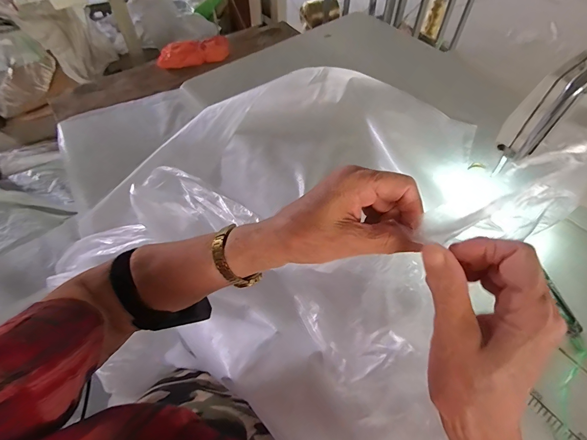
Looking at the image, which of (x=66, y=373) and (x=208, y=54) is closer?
(x=66, y=373)

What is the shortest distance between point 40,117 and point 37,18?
0.482 meters

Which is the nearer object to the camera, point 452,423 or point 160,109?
point 452,423

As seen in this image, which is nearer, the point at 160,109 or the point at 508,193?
the point at 508,193

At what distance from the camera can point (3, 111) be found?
1527 millimetres

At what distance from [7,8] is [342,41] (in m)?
1.472

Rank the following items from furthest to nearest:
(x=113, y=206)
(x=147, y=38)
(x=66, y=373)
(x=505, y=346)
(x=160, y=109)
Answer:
(x=147, y=38) > (x=160, y=109) > (x=113, y=206) > (x=66, y=373) > (x=505, y=346)

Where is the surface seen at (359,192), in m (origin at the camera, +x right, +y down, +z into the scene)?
(0.045, -0.019, 0.226)

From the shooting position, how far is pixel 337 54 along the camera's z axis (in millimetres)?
728

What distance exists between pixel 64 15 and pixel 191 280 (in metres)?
1.677

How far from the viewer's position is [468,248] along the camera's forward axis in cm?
20.8

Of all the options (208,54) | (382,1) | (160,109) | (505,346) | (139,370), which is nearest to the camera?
(505,346)

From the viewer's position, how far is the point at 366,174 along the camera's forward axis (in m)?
0.224

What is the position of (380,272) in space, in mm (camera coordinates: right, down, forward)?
(102, 61, 389)

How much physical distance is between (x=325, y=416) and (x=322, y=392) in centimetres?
2.5

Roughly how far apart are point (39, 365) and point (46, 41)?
1792mm

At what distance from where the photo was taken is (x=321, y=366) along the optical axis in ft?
1.230

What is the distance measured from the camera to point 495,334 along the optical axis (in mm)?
182

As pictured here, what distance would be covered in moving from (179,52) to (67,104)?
0.393 m

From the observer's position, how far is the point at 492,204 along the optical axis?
195mm

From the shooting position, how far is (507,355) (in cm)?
17.5

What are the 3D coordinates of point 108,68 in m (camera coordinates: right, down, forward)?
(-0.836, -0.684, 1.489)

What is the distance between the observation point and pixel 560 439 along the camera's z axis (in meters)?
0.316
